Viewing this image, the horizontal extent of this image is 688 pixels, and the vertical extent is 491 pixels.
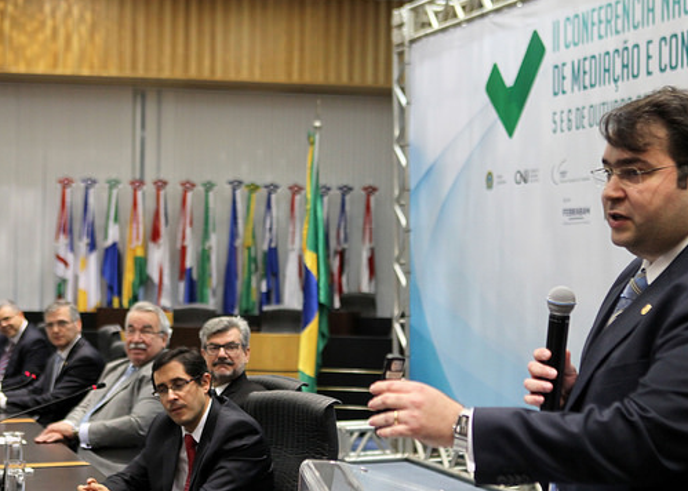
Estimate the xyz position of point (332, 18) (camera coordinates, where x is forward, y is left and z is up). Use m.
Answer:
(12.42, 0.13, 2.74)

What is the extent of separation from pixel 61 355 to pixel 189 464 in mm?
3860

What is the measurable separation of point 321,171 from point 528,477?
11.8 m

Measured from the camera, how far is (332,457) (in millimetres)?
3345

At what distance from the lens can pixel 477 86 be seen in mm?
6810

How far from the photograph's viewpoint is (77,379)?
666 cm

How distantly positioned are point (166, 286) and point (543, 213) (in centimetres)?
731

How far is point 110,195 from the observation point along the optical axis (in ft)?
41.4

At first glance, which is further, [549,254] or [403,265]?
[403,265]

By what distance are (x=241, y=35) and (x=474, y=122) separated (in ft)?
20.5

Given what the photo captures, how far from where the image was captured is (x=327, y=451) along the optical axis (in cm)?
336

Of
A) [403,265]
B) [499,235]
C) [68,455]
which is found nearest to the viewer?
[68,455]

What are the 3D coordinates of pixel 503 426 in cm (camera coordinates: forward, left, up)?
(139, -22, -25)

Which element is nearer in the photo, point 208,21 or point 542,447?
point 542,447

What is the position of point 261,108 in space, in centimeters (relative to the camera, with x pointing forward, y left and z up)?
(1316, 106, 176)

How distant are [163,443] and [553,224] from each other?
2966 millimetres

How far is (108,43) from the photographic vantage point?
1221cm

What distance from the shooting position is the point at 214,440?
134 inches

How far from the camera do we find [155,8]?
12.3m

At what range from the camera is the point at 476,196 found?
6.71m

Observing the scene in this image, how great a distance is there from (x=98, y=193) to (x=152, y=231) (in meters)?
0.90

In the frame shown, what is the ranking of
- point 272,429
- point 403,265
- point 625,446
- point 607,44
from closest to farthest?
point 625,446, point 272,429, point 607,44, point 403,265

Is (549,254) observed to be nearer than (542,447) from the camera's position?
No
